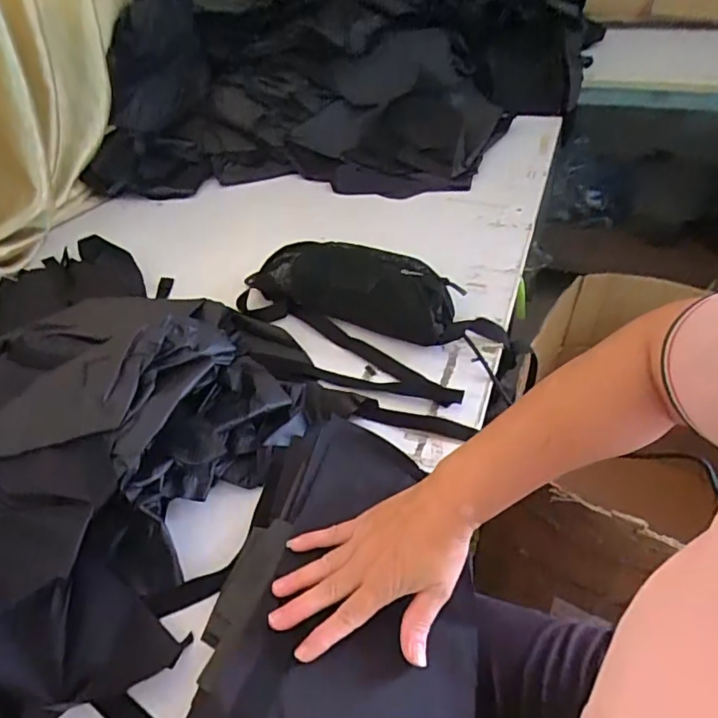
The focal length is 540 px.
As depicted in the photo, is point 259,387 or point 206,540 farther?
point 259,387

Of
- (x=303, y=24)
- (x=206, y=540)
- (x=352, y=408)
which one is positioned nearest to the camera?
(x=206, y=540)

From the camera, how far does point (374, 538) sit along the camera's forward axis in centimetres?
44.2

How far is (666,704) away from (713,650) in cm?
3.4

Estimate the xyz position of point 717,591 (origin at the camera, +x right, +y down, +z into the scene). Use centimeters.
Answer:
(15.5, 10.1, 23.5)

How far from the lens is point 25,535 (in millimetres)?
420

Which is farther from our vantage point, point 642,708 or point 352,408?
point 352,408

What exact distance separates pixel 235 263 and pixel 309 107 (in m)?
0.347

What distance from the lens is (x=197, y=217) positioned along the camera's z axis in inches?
41.64

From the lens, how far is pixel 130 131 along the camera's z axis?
105.1 cm

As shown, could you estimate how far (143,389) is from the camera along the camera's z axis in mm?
514

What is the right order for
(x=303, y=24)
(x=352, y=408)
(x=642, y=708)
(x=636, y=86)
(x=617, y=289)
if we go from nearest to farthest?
(x=642, y=708), (x=352, y=408), (x=303, y=24), (x=617, y=289), (x=636, y=86)

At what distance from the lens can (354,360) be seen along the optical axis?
26.76 inches

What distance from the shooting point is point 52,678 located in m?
0.405

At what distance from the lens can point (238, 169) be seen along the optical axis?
1090 millimetres

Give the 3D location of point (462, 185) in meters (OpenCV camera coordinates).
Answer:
(0.195, -0.325, 1.016)

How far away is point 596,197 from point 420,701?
1806 mm

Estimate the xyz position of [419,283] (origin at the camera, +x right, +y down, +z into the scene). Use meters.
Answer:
(0.075, -0.095, 0.679)

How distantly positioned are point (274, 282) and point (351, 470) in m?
0.336

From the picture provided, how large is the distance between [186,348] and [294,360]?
162 millimetres

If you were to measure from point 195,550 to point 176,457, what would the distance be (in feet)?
0.295

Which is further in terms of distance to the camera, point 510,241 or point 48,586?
point 510,241

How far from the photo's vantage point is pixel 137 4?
3.202 ft
